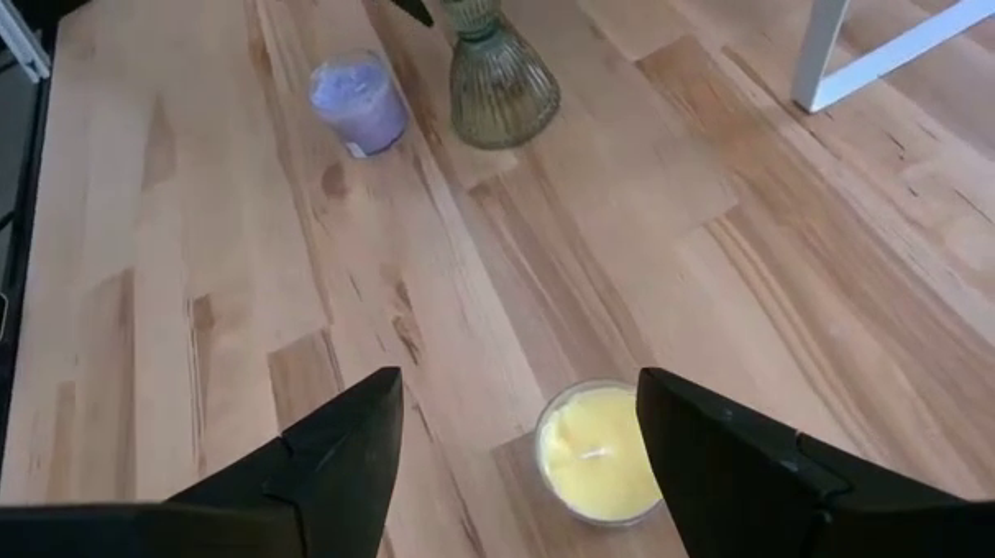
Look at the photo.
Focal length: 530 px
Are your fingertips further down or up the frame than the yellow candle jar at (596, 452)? up
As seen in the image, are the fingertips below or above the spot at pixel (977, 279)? below
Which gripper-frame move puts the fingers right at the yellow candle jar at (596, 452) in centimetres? 3.2 to the right; 6.5 down; 6.6 forward
